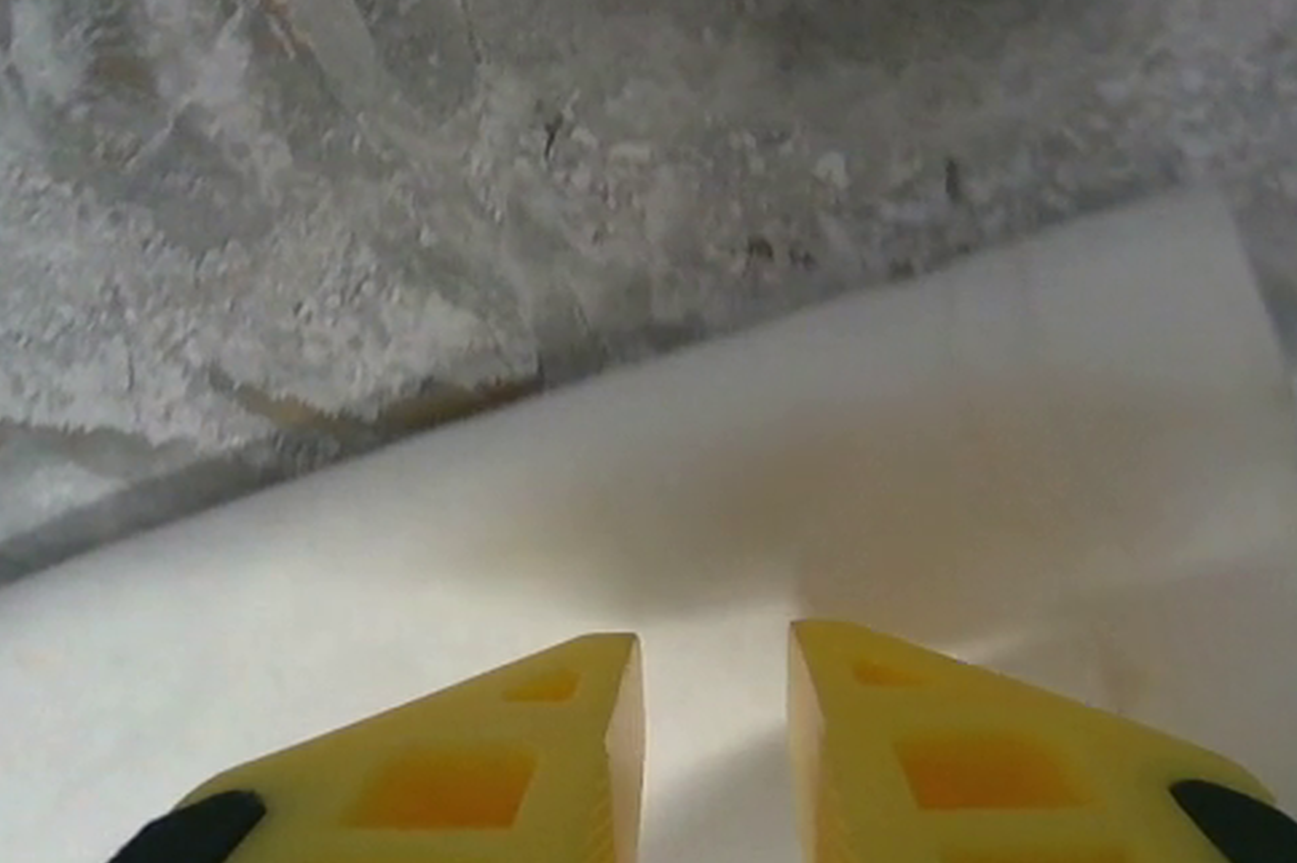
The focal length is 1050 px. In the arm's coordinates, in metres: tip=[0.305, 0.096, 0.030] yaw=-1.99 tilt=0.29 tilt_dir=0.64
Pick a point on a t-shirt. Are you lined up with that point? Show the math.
T-shirt: pixel (915, 440)
Going straight down, the gripper lands at: (741, 605)
Offset right in the image ≈ 0.016 m
Offset up in the image ≈ 0.019 m
Image right, in the arm's axes = (cos(yaw), sin(yaw)) = (cos(-1.99), sin(-1.99)) = (-0.407, -0.913)
Image up, in the arm's axes = (-sin(yaw), cos(yaw)) = (0.913, -0.407)
Move = offset right * image right + offset up * image up = 0.016 * (-0.407, -0.913) + 0.019 * (0.913, -0.407) = (0.011, -0.022) m
Goal = tip + move = (0.305, 0.096) + (0.011, -0.022) = (0.316, 0.074) m
Distance to move = sqrt(0.011^2 + (-0.022)^2) = 0.025 m
Lined up (within 0.02 m)? 0.025 >= 0.02, so no
